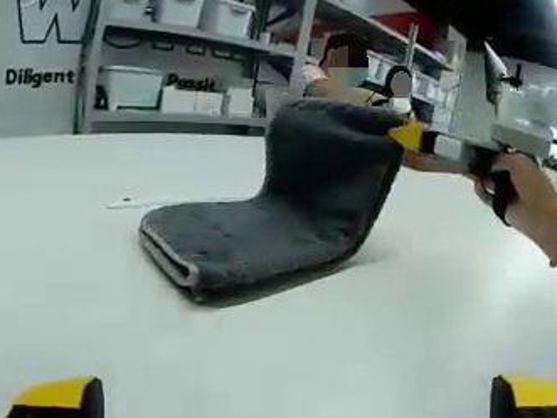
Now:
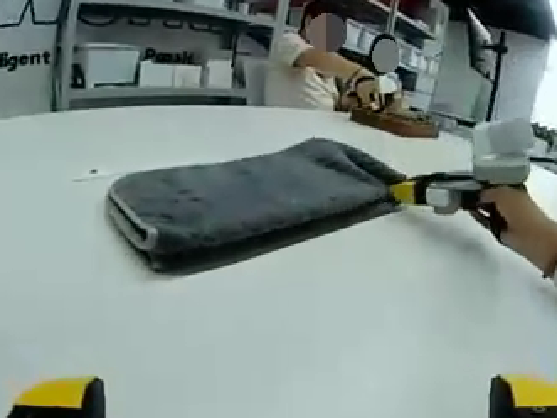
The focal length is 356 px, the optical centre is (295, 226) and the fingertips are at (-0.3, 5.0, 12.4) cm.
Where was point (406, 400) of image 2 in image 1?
out of view
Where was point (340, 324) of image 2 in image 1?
[364, 354]
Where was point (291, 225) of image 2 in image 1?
[317, 263]
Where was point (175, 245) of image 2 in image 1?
[215, 282]
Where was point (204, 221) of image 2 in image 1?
[237, 257]
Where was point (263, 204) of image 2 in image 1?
[289, 242]
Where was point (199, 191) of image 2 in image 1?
[229, 226]
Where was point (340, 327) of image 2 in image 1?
[364, 357]
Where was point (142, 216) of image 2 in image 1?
[179, 252]
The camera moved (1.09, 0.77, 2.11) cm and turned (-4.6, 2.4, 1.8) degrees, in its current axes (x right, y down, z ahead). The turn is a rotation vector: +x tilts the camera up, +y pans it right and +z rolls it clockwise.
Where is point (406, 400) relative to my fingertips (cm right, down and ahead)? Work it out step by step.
Same point in image 1: out of view, so can't triangulate
Depth ≈ 17.4 cm
Right of the camera ≈ 6.1 cm
Down from the camera ≈ 9.6 cm
From the fingertips = (right, down, depth) - fingertips = (6.1, 9.6, 17.4) - (-0.3, 5.0, 12.4) = (6.4, 4.6, 5.0) cm
Between the fingers? no
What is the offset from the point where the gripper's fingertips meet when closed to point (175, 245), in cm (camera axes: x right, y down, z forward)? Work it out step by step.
Same point in image 1: (215, 282)
Lens distortion: too large to triangulate
Depth ≈ 25.0 cm
Right of the camera ≈ -8.8 cm
Down from the camera ≈ 1.4 cm
From the fingertips = (right, down, depth) - fingertips = (-8.8, 1.4, 25.0) - (-0.3, 5.0, 12.4) = (-8.5, -3.6, 12.6) cm
Between the fingers? no
